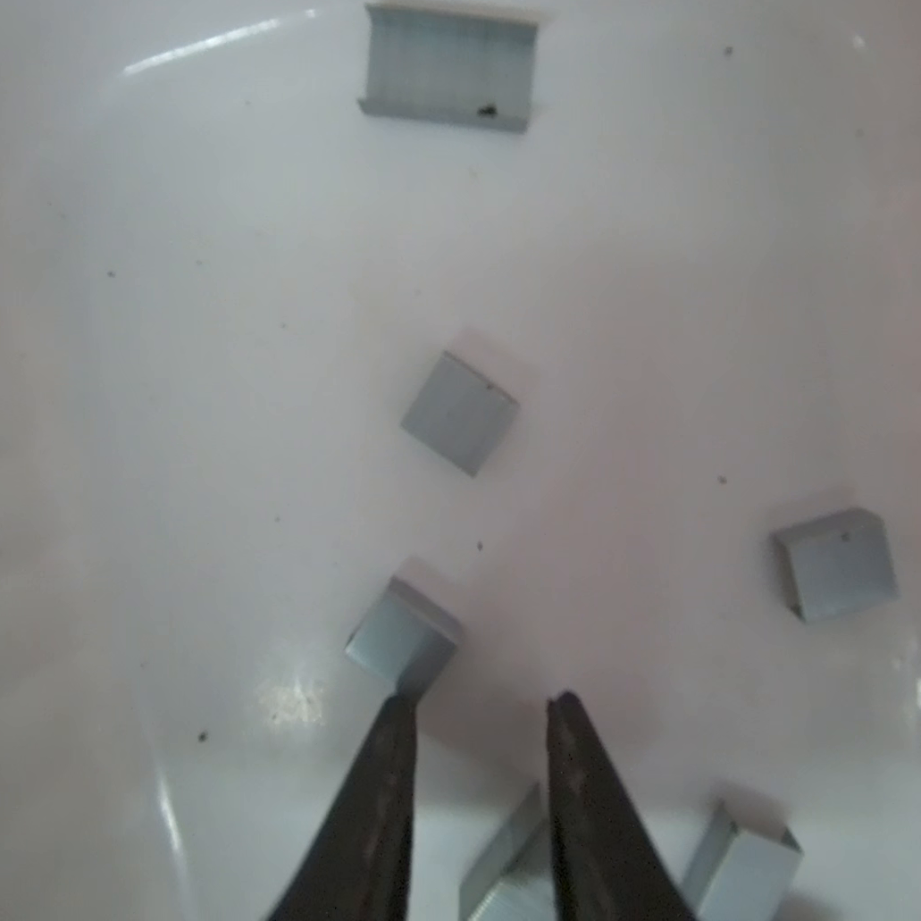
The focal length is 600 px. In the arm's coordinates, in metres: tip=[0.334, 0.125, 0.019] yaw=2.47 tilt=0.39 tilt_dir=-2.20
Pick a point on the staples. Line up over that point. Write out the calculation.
Staples: at (462, 414)
Where the gripper would land: (472, 701)
Offset right in the image: about -0.001 m
Offset up in the image: about 0.046 m
Image right, in the arm's axes = (cos(yaw), sin(yaw)) = (cos(2.47), sin(2.47)) = (-0.783, 0.622)
Image up, in the arm's axes = (-sin(yaw), cos(yaw)) = (-0.622, -0.783)
Move = offset right * image right + offset up * image up = -0.001 * (-0.783, 0.622) + 0.046 * (-0.622, -0.783) = (-0.028, -0.037) m
Target = tip + move = (0.334, 0.125) + (-0.028, -0.037) = (0.306, 0.088) m
Length of the move = sqrt((-0.028)^2 + (-0.037)^2) = 0.046 m
Lined up already (within 0.02 m)? 0.046 >= 0.02, so no
